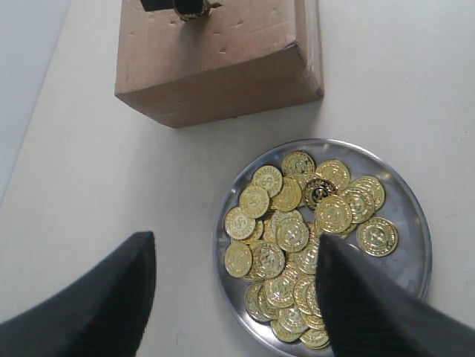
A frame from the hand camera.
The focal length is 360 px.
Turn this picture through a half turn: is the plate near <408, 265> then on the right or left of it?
left

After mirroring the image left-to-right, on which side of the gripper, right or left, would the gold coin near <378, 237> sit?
left

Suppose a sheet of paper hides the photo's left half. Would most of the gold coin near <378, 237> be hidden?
no

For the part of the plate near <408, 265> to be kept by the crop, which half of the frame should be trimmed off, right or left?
left

